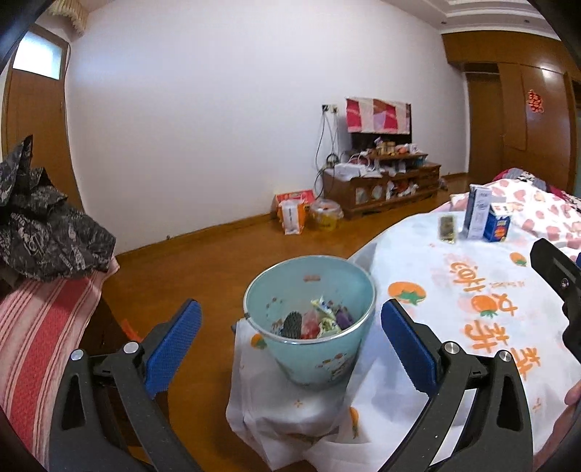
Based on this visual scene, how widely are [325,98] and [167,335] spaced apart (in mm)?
2343

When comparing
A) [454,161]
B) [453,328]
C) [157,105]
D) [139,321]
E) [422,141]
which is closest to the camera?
[453,328]

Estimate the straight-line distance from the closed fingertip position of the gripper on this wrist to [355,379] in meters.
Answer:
0.26

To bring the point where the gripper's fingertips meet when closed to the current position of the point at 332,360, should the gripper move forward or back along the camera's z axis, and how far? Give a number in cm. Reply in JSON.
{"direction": "forward", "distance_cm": 18.9}

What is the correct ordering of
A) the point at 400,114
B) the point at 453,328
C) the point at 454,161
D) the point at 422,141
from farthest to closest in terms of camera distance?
1. the point at 454,161
2. the point at 422,141
3. the point at 400,114
4. the point at 453,328

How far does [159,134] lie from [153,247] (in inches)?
41.38

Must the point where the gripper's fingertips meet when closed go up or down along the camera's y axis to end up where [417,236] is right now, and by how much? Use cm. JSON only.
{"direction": "up", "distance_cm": 3.9}

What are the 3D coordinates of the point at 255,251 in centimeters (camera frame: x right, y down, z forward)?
(-27.2, 9.9, 171.9)

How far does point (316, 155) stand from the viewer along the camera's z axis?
211.7 cm

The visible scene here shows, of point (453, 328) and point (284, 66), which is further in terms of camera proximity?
point (284, 66)

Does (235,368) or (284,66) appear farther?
(284,66)

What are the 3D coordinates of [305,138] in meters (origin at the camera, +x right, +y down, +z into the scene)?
(0.147, -0.968, 2.008)

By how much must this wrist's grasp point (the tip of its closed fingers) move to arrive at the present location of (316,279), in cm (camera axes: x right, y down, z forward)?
(5.6, 5.3, 34.8)

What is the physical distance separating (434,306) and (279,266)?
302mm

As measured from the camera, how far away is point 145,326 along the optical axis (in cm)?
105.3

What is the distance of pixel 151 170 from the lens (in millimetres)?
1626

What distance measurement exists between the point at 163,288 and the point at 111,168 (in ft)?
3.92

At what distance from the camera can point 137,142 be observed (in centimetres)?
147.4

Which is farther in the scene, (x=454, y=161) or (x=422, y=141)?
(x=454, y=161)

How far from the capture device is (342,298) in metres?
0.47

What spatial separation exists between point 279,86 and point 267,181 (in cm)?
93.1

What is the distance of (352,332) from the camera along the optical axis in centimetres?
28.6

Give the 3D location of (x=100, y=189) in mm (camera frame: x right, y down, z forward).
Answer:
(-1744, -452, 1464)

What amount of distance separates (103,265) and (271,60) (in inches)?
81.84

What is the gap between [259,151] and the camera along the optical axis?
1.92m

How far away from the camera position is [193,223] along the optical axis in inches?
77.86

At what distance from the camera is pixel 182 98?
147.2 centimetres
